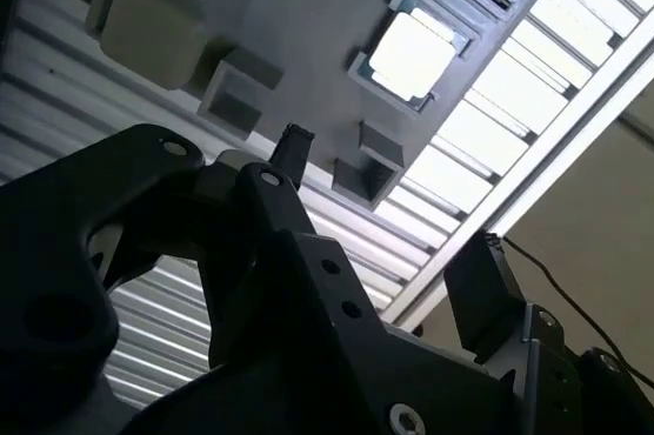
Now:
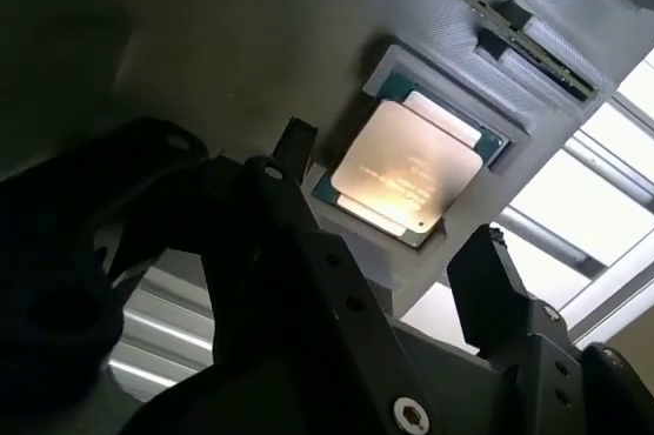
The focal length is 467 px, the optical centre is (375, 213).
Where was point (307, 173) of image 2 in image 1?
[355, 58]
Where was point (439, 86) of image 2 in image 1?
[430, 6]
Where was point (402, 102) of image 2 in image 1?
[410, 14]
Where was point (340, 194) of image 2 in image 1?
[373, 71]
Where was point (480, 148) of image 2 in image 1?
[454, 43]
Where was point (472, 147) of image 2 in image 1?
[449, 42]
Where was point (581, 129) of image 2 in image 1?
[513, 37]
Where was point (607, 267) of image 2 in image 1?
[538, 136]
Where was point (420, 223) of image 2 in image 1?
[419, 90]
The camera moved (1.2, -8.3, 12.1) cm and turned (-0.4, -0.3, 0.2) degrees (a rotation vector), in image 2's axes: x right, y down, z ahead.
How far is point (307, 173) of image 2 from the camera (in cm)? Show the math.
Match in image 1: (355, 58)
Lens distortion: small
Corrected for the turn = (355, 58) rotated by (0.4, 0.3, -0.2) degrees = (357, 54)
Disparity in y = 54 − 173 = -119 px
Pixels from centre = 54 − 213 = -159 px
Depth = (focal length × move down − pixels from centre × move ahead) / disparity = (467 × (-8.3) − (-159) × 12.1) / (-119) = (-3876.1 − (-1923.9)) / (-119) = -1952.2 / (-119) = 16.4 cm
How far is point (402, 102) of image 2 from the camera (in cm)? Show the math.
Match in image 1: (410, 14)
Lens distortion: small
Corrected for the turn = (410, 14) rotated by (0.4, 0.3, -0.2) degrees = (412, 10)
Disparity in y = 10 − 102 = -92 px
Pixels from centre = 10 − 213 = -203 px
Depth = (focal length × move down − pixels from centre × move ahead) / disparity = (467 × (-8.3) − (-203) × 12.1) / (-92) = (-3876.1 − (-2456.3)) / (-92) = -1419.8 / (-92) = 15.4 cm
